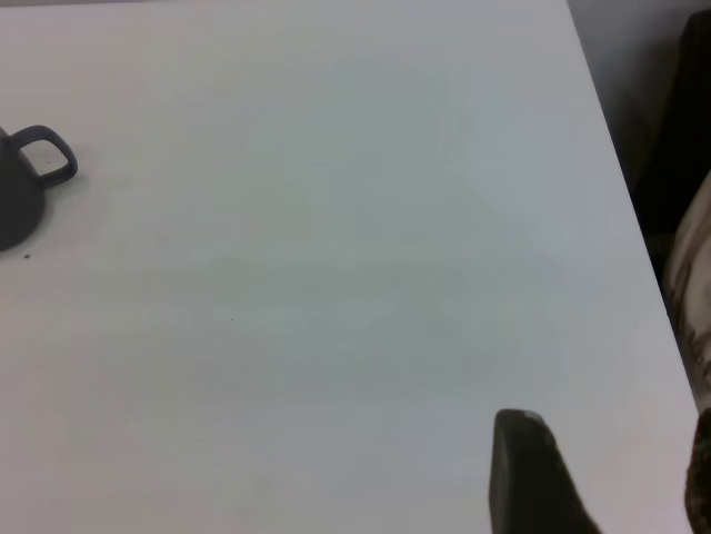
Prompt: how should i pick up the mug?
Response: shift the view left to see all of it first, then grip it gently by the handle and keep it upright in case there's something inside.

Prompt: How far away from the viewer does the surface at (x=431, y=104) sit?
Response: 0.638 meters

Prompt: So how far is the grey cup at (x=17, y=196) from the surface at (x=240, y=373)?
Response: 0.230 meters

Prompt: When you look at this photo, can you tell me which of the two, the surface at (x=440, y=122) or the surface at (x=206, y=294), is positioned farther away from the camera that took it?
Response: the surface at (x=440, y=122)

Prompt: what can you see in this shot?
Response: a pale tabletop with part of a mug at the left edge, the gripper's fingers at the bottom right, and some brownish material past the table's right edge.

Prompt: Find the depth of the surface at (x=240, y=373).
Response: 0.502 meters

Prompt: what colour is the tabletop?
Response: white or very pale grey

